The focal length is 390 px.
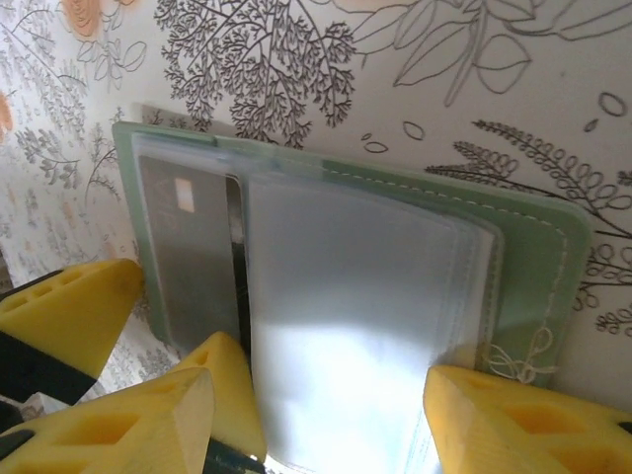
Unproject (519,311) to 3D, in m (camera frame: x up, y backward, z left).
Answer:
(-0.015, -0.077, -0.041)

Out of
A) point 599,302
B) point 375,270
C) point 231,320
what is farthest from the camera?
point 231,320

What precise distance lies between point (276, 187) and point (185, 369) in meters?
0.05

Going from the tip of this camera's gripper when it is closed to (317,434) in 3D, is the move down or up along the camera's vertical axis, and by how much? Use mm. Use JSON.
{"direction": "down", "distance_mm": 25}

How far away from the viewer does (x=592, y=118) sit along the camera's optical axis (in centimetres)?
6.3

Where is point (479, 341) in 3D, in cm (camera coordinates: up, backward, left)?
(-2.3, -8.3, -3.5)

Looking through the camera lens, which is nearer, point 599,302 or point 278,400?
point 599,302

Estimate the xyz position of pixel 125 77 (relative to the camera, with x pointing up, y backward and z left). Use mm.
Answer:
(65, -155, 78)

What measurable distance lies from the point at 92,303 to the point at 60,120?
108 mm

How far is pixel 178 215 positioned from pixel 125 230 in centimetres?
8.0

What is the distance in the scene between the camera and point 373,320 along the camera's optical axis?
3.74 inches

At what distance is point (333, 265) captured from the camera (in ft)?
0.32

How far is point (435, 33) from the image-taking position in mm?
75

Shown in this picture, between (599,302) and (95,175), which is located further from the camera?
(95,175)

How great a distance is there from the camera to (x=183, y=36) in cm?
12.4

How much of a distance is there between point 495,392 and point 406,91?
6.4 cm

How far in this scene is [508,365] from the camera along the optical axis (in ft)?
0.27

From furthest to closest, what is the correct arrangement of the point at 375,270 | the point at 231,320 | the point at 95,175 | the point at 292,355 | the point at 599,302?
the point at 95,175
the point at 231,320
the point at 292,355
the point at 375,270
the point at 599,302

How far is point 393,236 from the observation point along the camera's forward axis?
0.09 metres

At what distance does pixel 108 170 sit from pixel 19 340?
85 millimetres

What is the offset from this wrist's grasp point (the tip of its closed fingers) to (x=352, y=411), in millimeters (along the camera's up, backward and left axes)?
(-14, -15, -8)

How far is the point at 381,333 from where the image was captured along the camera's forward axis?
0.312 ft

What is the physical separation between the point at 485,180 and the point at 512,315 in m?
0.03

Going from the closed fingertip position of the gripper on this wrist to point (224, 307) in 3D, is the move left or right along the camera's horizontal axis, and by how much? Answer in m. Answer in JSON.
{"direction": "left", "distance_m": 0.034}

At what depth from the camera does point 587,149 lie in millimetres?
64

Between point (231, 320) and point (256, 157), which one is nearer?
point (256, 157)

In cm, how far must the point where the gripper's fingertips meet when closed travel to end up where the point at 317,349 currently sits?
1.4
